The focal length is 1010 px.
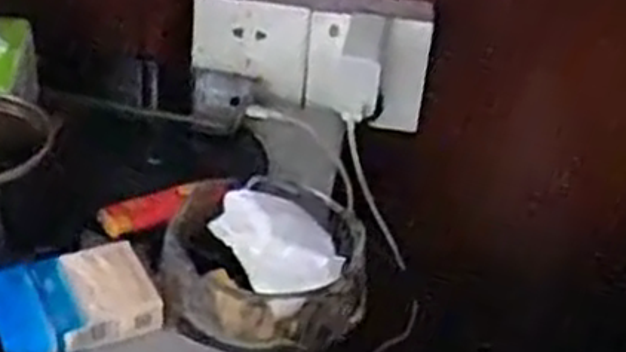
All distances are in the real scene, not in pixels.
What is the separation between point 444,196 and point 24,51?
13.75 inches

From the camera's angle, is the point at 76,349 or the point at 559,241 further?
the point at 559,241

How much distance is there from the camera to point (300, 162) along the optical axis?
715mm

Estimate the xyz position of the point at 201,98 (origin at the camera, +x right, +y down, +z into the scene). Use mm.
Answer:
(-86, -59, 779)

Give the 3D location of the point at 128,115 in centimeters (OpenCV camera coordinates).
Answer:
(-12.7, -4.2, 69.2)

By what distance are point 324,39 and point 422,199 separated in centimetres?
16.4

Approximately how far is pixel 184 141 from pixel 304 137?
8.4 centimetres

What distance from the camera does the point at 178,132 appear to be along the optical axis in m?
0.698

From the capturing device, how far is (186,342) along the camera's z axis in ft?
1.783

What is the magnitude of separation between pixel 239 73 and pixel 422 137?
14.9 centimetres

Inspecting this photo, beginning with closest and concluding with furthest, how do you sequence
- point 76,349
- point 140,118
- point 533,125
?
point 76,349 → point 140,118 → point 533,125

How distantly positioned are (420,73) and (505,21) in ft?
0.242

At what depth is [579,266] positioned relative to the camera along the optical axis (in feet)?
2.701

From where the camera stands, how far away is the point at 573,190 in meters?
0.790

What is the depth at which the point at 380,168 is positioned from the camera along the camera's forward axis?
81.3 cm

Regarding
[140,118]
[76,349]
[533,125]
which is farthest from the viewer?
[533,125]

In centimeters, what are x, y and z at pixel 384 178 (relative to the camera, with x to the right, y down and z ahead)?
(5.7, 0.3, 81.8)

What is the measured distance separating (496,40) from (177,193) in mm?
254

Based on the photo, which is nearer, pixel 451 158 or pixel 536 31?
pixel 536 31

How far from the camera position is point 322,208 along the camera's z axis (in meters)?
0.602

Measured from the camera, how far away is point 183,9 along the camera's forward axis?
74.2 cm

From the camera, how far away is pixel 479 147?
2.594 ft

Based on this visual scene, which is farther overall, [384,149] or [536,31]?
[384,149]
